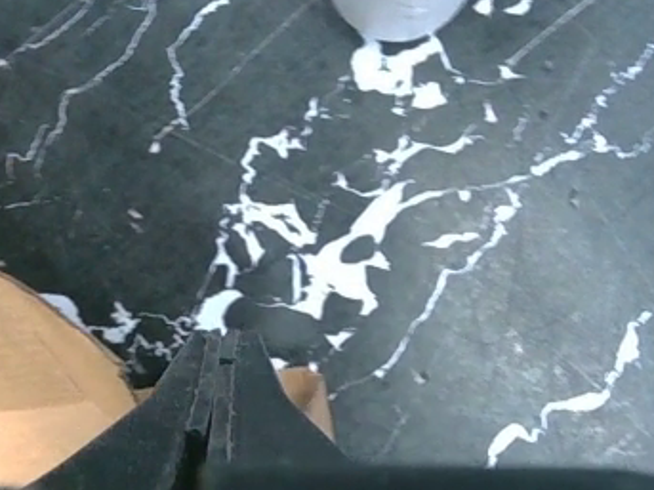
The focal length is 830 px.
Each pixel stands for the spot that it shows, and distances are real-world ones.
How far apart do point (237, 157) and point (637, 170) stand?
9.8cm

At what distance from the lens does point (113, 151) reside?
0.692ft

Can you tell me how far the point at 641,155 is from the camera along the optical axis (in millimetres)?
205

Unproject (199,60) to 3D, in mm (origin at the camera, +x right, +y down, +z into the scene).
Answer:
(-33, -47, 210)

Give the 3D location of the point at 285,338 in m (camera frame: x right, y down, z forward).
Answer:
(-0.011, 0.024, 0.209)

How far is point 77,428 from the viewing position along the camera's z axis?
0.619 feet

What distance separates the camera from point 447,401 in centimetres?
20.6

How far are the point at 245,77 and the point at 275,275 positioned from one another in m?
0.051

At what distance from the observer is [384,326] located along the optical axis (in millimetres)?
207

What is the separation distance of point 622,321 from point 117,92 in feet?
0.453

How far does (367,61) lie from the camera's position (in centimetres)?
20.8

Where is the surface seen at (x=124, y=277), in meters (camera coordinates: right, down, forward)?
(-0.052, 0.008, 0.211)

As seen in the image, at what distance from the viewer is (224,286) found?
20.9 cm

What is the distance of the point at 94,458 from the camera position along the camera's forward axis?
8.4 cm

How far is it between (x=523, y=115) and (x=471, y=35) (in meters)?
0.023

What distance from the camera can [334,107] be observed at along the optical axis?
0.684 feet

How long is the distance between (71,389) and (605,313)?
127 mm

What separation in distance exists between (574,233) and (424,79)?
53 mm
